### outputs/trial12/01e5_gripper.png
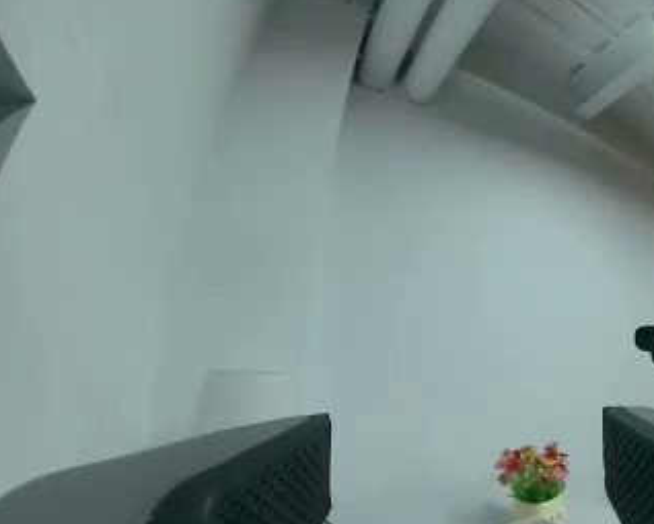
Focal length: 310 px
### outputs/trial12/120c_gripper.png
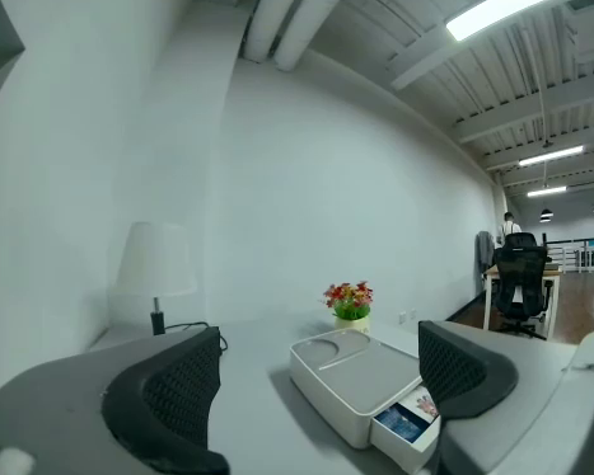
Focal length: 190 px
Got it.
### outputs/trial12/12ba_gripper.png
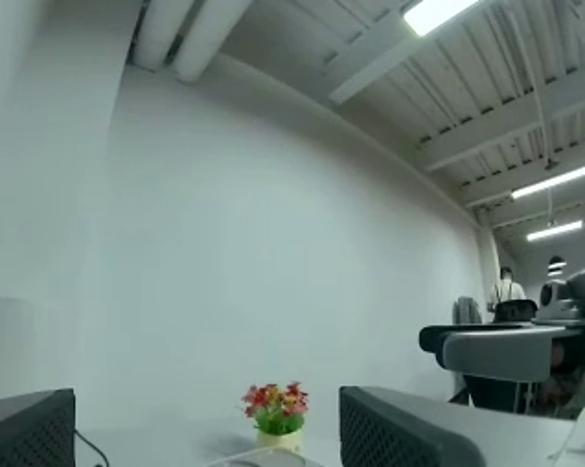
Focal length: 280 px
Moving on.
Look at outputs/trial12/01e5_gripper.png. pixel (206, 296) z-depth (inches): 34.6
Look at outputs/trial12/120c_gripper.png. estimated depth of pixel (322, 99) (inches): 50.2
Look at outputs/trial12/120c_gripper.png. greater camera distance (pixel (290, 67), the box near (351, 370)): pixel (290, 67)
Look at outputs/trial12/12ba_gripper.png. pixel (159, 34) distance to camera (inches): 41.9
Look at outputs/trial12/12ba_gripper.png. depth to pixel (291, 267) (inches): 61.0
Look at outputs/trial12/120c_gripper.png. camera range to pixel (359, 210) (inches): 53.9
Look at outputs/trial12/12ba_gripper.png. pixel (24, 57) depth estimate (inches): 24.2
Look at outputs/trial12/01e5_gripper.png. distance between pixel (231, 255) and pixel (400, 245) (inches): 24.2
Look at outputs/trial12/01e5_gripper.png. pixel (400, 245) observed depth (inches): 47.3
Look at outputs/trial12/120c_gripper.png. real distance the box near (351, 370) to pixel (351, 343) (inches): 4.1
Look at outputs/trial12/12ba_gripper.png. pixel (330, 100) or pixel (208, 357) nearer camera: pixel (208, 357)
